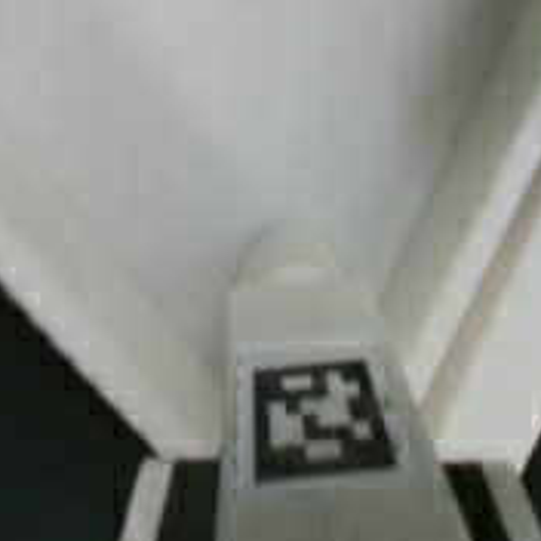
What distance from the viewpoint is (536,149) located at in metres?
0.104

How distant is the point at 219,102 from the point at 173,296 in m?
0.033

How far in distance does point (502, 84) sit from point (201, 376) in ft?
0.287

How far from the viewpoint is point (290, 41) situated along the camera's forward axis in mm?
126

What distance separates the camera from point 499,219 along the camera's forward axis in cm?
10.6

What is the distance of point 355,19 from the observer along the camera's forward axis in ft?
0.409

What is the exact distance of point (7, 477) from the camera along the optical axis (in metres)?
0.146

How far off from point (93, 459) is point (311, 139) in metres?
0.081

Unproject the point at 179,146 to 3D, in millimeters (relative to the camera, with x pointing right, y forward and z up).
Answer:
(-24, 130, 19)

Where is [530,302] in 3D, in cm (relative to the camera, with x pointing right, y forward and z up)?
(5.9, 10.8, -0.4)

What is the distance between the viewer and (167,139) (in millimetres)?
130

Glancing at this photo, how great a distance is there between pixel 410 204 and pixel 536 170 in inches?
1.32

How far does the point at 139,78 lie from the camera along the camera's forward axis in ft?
0.418

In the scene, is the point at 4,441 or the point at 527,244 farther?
the point at 4,441

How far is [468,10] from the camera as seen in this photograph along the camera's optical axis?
12.4 cm

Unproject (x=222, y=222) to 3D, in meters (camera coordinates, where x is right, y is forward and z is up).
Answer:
(-0.013, 0.133, 0.007)

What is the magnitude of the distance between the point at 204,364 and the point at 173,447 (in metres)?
0.025

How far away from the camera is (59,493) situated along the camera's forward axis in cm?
14.6

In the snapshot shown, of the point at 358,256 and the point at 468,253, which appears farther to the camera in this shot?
the point at 358,256

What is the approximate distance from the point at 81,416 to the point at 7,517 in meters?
0.029
